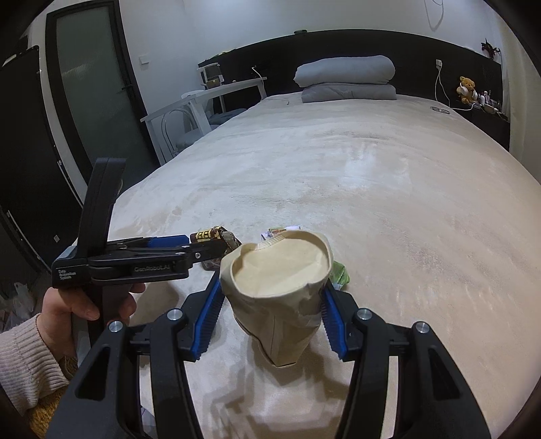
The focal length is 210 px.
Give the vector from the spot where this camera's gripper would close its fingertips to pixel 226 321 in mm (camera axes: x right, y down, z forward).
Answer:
(-47, 71, 79)

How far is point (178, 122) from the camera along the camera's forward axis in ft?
4.834

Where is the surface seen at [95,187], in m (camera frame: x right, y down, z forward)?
(-0.135, -0.029, 0.120)

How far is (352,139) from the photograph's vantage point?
45.9 centimetres

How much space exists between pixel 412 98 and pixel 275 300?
1.667 metres

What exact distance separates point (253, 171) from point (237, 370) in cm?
37.6

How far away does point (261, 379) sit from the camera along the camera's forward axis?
6.15 inches

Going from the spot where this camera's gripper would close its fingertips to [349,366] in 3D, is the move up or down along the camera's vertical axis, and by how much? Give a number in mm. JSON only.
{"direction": "down", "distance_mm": 91}

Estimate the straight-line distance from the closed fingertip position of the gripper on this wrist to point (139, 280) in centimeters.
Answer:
9.7

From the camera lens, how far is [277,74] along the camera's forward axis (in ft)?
4.885

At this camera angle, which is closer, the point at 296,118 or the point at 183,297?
the point at 183,297

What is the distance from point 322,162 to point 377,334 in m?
0.387

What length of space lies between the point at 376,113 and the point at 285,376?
93.4 centimetres

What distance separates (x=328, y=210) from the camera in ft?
0.947

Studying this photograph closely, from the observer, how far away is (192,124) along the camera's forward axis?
159.9 cm

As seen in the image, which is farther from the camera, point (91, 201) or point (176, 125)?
point (176, 125)

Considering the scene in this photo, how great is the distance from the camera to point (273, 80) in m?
1.542

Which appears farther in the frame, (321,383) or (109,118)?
(109,118)

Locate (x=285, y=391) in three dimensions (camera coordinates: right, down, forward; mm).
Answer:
(16, 152, 143)

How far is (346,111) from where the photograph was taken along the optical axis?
782mm

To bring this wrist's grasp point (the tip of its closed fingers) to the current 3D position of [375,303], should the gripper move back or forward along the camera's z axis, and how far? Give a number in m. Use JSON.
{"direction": "forward", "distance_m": 0.053}

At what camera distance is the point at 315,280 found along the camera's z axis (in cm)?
9.3

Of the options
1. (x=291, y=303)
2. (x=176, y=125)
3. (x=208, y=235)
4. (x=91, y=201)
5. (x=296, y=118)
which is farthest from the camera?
(x=176, y=125)

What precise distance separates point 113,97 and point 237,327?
1.689m

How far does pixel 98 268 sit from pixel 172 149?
62.33 inches

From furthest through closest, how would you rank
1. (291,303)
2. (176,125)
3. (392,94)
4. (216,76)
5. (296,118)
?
(176,125) > (216,76) > (392,94) > (296,118) > (291,303)

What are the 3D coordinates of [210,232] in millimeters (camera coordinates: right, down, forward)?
(-67, 10, 238)
